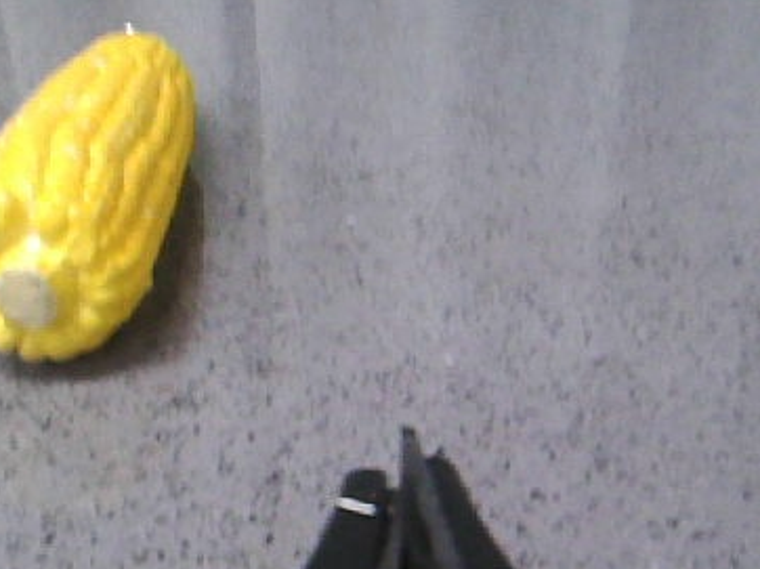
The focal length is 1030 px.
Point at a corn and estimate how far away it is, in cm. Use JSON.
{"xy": [59, 217], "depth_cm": 23.8}
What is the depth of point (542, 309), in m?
0.283
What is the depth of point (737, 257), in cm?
31.0
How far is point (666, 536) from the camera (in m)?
0.210
